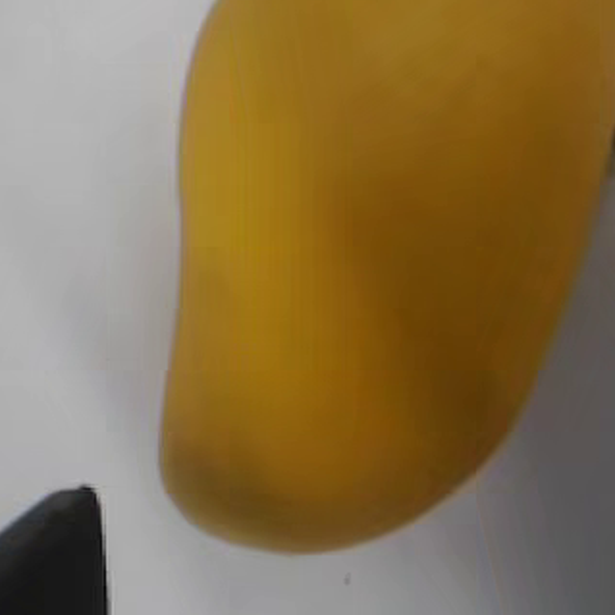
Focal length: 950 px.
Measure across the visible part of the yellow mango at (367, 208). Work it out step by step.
Physical size ≈ 6.2 cm
Endpoints: (181, 196), (591, 224)
Apparent size = sqrt((591 - 181)^2 + (224 - 196)^2) = 411 px
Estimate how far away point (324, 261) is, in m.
0.129
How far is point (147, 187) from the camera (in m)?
0.183
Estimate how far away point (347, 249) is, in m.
0.128
